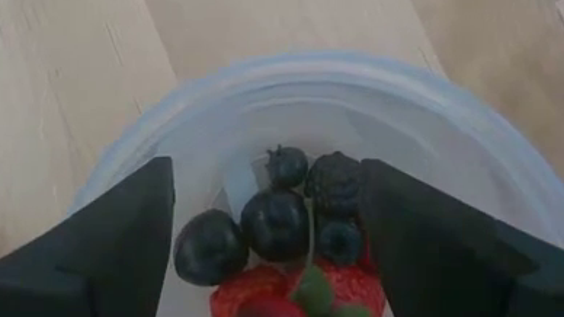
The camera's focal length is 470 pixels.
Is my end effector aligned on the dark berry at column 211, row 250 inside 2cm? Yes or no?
no
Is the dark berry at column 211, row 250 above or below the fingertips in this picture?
below
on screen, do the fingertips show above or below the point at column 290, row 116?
below
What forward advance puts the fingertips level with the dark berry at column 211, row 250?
2.1cm
